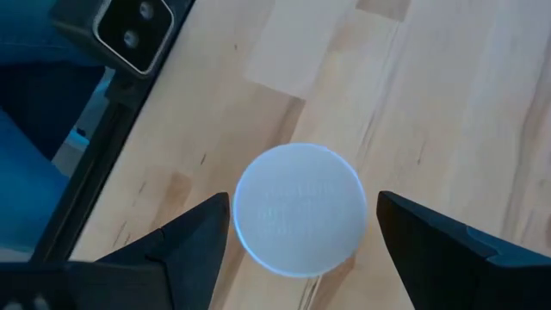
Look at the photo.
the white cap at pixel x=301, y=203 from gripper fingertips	0.012 metres.
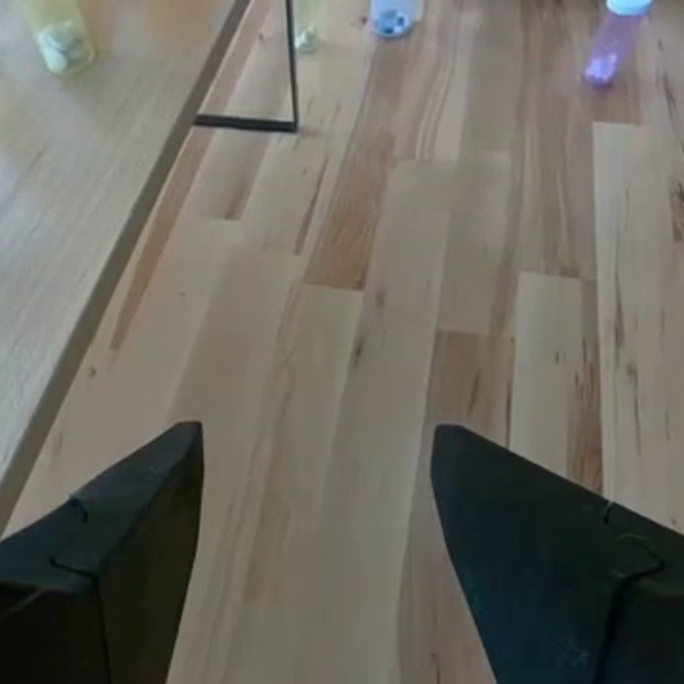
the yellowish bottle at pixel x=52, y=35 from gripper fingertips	0.238 metres.
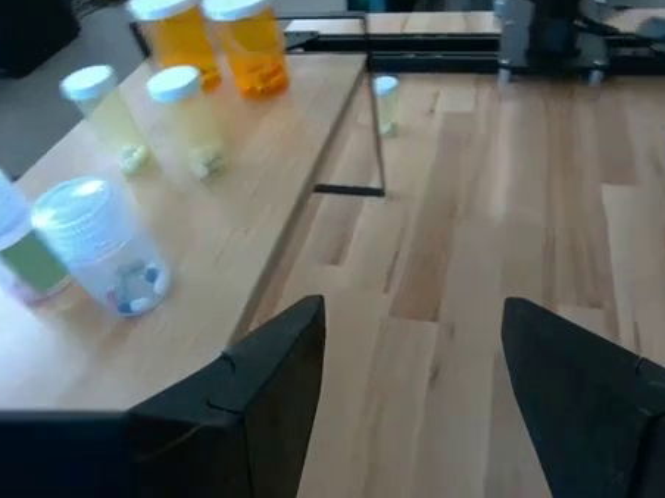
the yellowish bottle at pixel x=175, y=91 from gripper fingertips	0.201 metres.
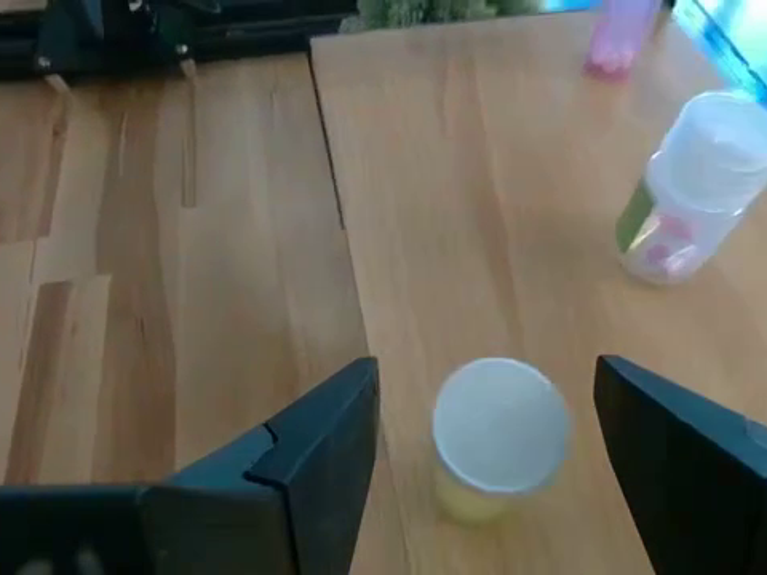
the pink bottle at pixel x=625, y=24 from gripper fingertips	0.199 metres.
